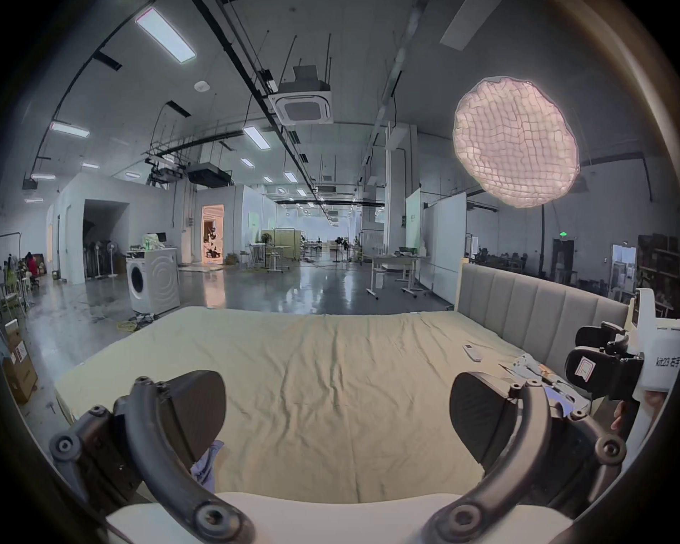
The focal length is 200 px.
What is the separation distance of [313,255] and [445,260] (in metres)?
5.18

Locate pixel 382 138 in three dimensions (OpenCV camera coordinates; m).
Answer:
(1.514, -4.777, 6.160)

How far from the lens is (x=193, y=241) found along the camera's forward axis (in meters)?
6.49

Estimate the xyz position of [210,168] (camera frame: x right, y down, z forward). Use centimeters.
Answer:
(-428.0, -342.7, 530.4)

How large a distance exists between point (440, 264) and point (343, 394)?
11.353 ft

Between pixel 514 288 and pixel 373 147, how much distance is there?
754.9 centimetres

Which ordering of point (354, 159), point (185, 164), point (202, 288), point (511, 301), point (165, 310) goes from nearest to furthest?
point (511, 301), point (165, 310), point (202, 288), point (185, 164), point (354, 159)

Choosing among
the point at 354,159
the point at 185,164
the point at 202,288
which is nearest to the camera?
the point at 202,288

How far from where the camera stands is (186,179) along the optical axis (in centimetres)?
567.1

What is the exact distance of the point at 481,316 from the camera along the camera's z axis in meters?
1.02

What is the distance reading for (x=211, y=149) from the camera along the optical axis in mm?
5755

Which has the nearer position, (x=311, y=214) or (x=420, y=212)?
(x=420, y=212)

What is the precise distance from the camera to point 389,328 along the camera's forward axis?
42.36 inches

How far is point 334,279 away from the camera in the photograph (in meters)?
5.01

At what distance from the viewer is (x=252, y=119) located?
4376 millimetres

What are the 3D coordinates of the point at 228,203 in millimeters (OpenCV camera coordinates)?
(-4075, -2513, 6476)

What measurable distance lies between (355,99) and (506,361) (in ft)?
21.67

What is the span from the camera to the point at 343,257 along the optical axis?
7.64m

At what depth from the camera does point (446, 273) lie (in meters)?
3.17

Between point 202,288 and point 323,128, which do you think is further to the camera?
point 323,128

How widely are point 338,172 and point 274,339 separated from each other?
8449mm

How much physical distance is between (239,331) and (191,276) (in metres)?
5.14

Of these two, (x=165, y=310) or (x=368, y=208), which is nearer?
(x=165, y=310)
